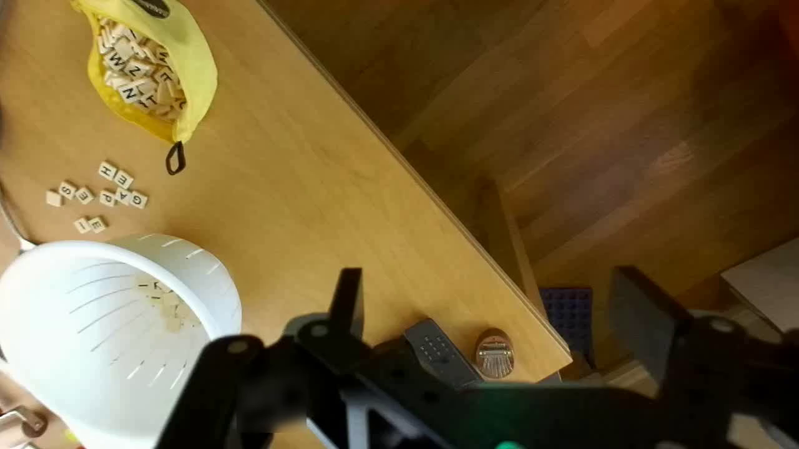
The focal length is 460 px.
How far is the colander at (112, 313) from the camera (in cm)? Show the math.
Actual size: about 24.6 cm
Edges: (44, 404), (172, 236)
Apparent size = sqrt((172 - 44)^2 + (404 - 236)^2) = 211 px
Distance from the camera = focal length * actual size / apparent size = 460 * 24.6 / 211 = 53.6 cm
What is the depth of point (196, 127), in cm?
55.1
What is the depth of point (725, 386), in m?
0.09
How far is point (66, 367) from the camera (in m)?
0.55
